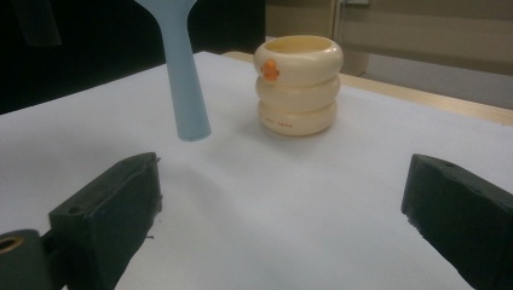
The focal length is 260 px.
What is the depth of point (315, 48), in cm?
32.8
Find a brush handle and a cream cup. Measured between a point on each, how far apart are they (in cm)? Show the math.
Brush handle: pixel (184, 79), depth ≈ 21.6 cm
Cream cup: pixel (299, 81), depth ≈ 27.9 cm
Difference in the image plane ≈ 10.6 cm
Depth difference = 27.9 − 21.6 = 6.3 cm
Distance = √(difference in the image plane² + depth difference²) = √(10.6² + 6.3²) = 12.3 cm
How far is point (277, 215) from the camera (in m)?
0.228
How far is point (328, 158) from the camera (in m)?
0.285
